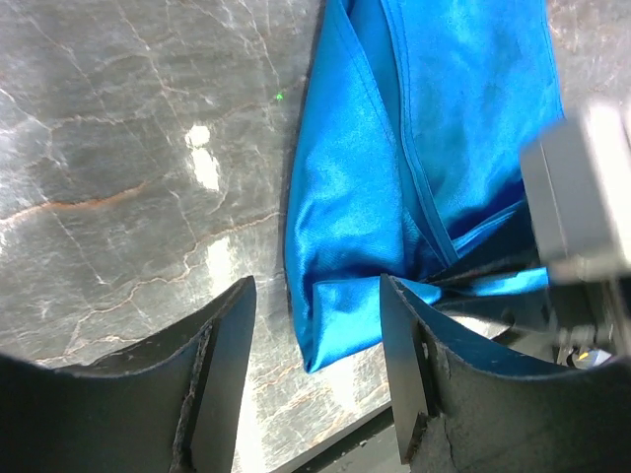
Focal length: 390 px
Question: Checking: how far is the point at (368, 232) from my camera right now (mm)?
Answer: 213

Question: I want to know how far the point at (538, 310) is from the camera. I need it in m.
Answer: 0.157

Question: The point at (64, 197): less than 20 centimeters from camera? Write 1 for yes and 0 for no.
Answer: 1

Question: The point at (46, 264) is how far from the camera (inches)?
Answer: 5.5

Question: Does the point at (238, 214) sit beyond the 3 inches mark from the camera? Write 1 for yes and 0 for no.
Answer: 1

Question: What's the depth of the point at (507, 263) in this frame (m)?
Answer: 0.182

